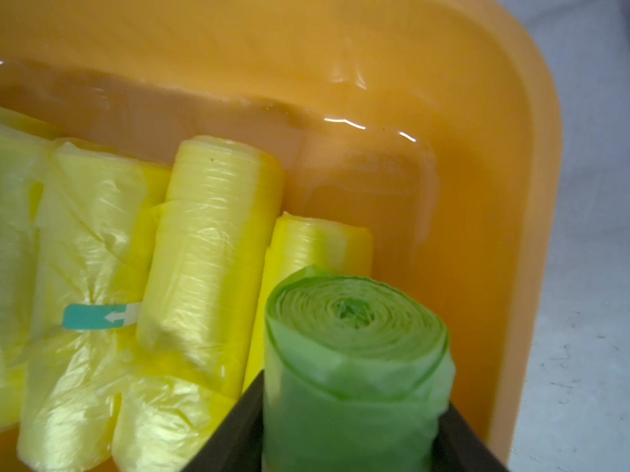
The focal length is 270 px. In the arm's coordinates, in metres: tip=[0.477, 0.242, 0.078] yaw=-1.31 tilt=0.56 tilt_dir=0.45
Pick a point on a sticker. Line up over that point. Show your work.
Sticker: at (82, 317)
Going straight down, the gripper lands at: (353, 335)
Gap right in the image ≈ -0.109 m
Gap up in the image ≈ 0.018 m
Image right, in the arm's axes = (cos(yaw), sin(yaw)) = (cos(-1.31), sin(-1.31)) = (0.258, -0.966)
Image up, in the arm's axes = (-sin(yaw), cos(yaw)) = (0.966, 0.258)
Move = gap right × image right + gap up × image up = -0.109 × (0.258, -0.966) + 0.018 × (0.966, 0.258) = (-0.011, 0.110) m
Goal = tip + move = (0.477, 0.242) + (-0.011, 0.110) = (0.466, 0.352) m
Length of the move = √((-0.011)² + 0.110²) = 0.111 m
Lined up already (within 0.02 m)? 0.111 ≥ 0.02, so no
